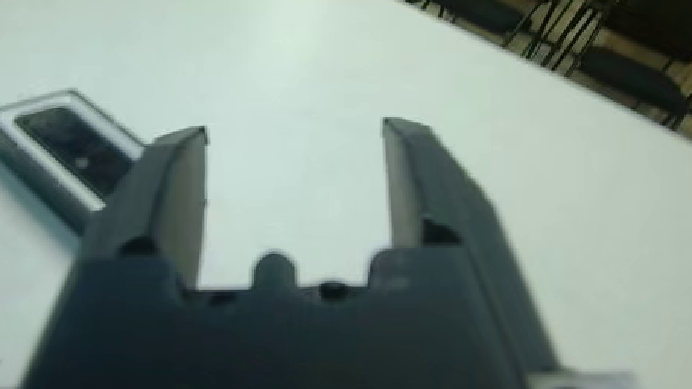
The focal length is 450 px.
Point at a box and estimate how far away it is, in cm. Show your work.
Pixel: (14, 122)
Endpoints: (24, 182), (95, 107)
Size in pixels = √((95 - 24)² + (182 - 107)²) = 103 px
Real size ≈ 5.1 cm
Depth = focal length · real size / size in pixels = 450 · 5.1 / 103 = 22.3 cm
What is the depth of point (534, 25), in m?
2.23
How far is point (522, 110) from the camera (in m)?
0.45
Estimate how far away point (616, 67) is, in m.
1.80
